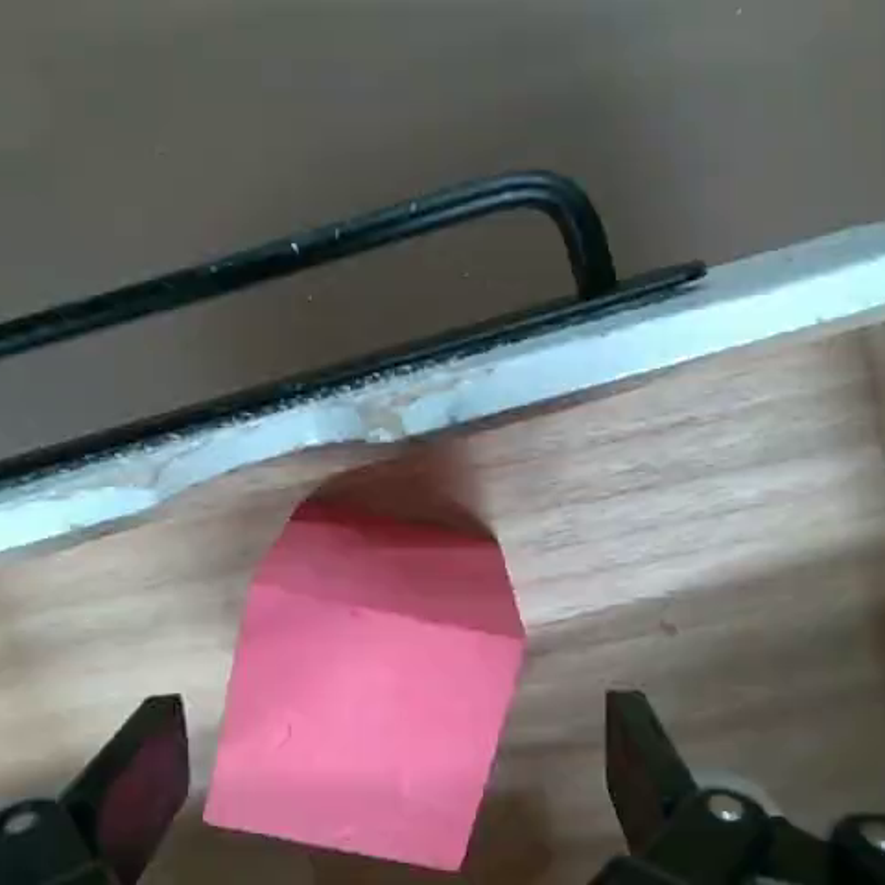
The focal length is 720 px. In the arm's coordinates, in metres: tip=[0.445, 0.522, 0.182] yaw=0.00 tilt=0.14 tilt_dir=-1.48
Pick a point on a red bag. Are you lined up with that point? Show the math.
Red bag: at (369, 708)
Where the gripper would land: (402, 695)
Offset right in the picture ≈ -0.007 m
Offset up in the picture ≈ 0.002 m
Picture right, in the arm's axes = (cos(yaw), sin(yaw)) = (cos(0.00), sin(0.00)) = (1.000, 0.000)
Picture up, in the arm's axes = (-sin(yaw), cos(yaw)) = (0.000, 1.000)
Move = offset right · picture right + offset up · picture up = -0.007 · (1.000, 0.000) + 0.002 · (0.000, 1.000) = (-0.007, 0.002) m
Goal = tip + move = (0.445, 0.522) + (-0.007, 0.002) = (0.438, 0.524) m
Length of the move = √((-0.007)² + 0.002²) = 0.007 m
Lined up (within 0.02 m)? 0.007 < 0.02, so yes
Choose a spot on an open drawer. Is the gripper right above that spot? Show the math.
Open drawer: at (716, 480)
Where the gripper would land: (402, 695)
Offset right in the picture ≈ 0.089 m
Offset up in the picture ≈ 0.029 m
Picture right, in the arm's axes = (cos(yaw), sin(yaw)) = (cos(0.00), sin(0.00)) = (1.000, 0.000)
Picture up, in the arm's axes = (-sin(yaw), cos(yaw)) = (0.000, 1.000)
Move = offset right · picture right + offset up · picture up = 0.089 · (1.000, 0.000) + 0.029 · (0.000, 1.000) = (0.089, 0.029) m
Goal = tip + move = (0.445, 0.522) + (0.089, 0.029) = (0.534, 0.551) m
Length of the move = √(0.089² + 0.029²) = 0.094 m
Lined up (within 0.02 m)? 0.094 ≥ 0.02, so no
